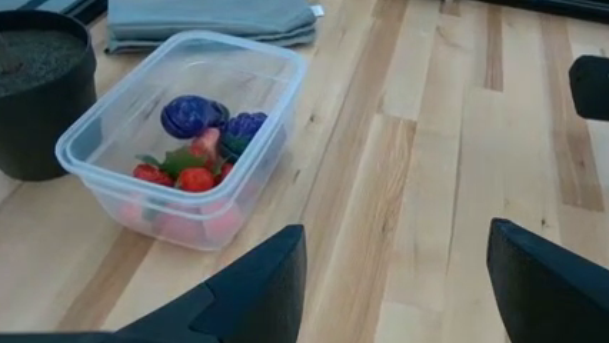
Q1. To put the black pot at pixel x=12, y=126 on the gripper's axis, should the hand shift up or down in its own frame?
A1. Shift down.

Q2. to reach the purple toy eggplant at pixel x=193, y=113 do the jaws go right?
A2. No

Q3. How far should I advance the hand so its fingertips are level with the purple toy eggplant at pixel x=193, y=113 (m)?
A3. I'd say 0.274m.

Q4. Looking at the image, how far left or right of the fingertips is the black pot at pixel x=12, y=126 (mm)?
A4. Roughly 251mm left.

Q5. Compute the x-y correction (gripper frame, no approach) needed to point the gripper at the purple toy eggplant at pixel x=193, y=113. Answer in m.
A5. Shift 0.141m left and 0.037m down.

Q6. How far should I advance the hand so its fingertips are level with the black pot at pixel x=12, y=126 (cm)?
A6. Approx. 21.6cm.

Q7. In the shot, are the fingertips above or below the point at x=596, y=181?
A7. The fingertips appear below the point at x=596, y=181 in the shot.

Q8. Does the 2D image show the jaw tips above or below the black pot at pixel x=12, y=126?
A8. In the 2D image, the jaw tips are below the black pot at pixel x=12, y=126.

